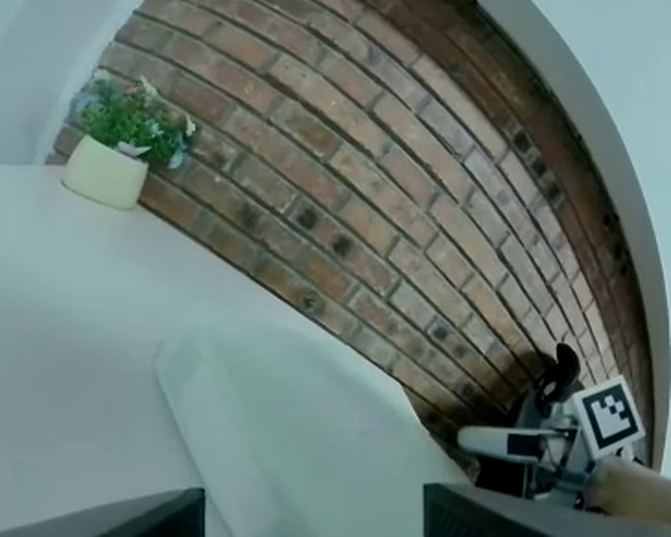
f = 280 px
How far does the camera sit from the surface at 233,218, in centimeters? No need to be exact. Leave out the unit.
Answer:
48
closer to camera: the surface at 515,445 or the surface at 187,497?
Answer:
surface at 187,497
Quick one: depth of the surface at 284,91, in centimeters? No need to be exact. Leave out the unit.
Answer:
45
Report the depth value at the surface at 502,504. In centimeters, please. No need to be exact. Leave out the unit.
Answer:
5
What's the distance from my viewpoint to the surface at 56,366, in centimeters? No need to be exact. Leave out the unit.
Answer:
12
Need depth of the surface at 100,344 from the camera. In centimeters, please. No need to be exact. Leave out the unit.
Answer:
16
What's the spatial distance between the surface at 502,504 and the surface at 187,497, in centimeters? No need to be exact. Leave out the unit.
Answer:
8
